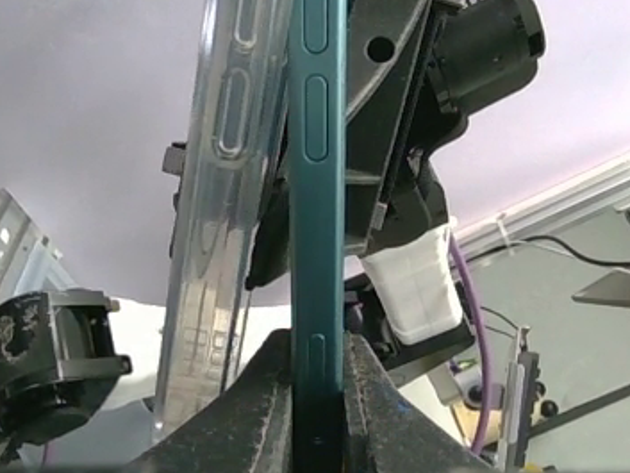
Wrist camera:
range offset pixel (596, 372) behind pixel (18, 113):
93 inches
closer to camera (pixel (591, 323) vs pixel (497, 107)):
pixel (497, 107)
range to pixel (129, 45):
25 inches
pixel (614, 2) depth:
26 inches
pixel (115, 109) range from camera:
27 inches
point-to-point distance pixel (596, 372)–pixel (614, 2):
106 inches
